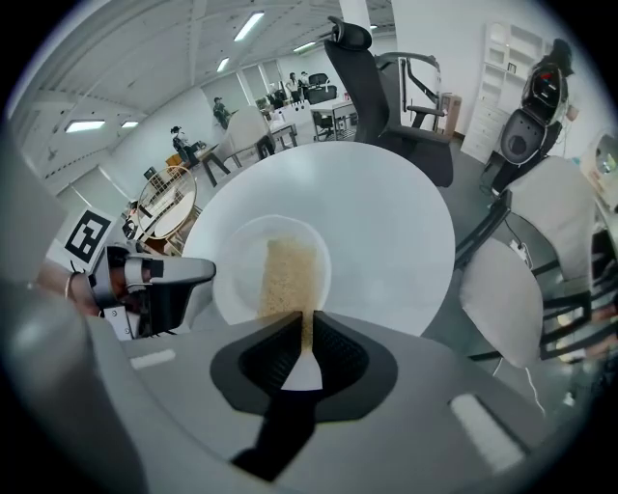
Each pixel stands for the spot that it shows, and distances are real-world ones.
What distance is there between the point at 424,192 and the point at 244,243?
29.5 centimetres

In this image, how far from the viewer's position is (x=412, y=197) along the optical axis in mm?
210

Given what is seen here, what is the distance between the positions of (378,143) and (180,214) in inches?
52.50

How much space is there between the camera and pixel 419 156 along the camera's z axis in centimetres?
51.9

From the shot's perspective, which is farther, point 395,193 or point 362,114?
point 362,114

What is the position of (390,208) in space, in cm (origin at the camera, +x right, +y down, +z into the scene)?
(12.7, -5.2, 21.3)

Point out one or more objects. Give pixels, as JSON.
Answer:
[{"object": "sponge", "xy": [280, 275]}]

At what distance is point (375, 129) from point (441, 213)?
2.557 feet

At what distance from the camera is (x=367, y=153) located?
0.981 feet

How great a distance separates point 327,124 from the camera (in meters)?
2.112

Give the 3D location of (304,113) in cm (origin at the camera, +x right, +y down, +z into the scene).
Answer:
(-15.4, -356.2, 330.2)

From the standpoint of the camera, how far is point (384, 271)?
172 mm

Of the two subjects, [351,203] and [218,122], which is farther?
[218,122]

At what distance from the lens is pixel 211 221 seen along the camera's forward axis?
306mm

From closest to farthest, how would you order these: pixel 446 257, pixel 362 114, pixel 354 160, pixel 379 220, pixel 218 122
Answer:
1. pixel 446 257
2. pixel 379 220
3. pixel 354 160
4. pixel 362 114
5. pixel 218 122

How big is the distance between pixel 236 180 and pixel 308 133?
335.7cm

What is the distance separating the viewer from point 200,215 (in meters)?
0.330

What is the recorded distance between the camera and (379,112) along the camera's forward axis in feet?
2.078
